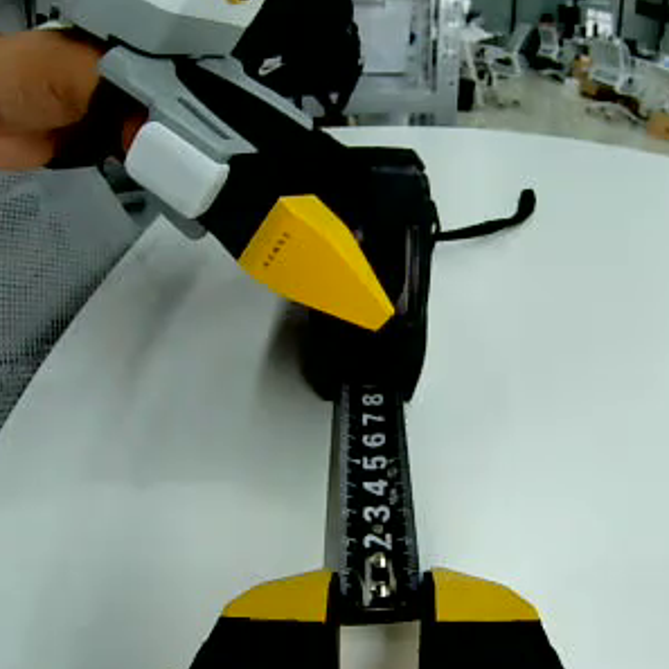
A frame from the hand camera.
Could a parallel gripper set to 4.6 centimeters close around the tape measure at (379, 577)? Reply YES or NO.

YES

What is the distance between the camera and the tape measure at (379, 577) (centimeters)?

11.7 centimeters

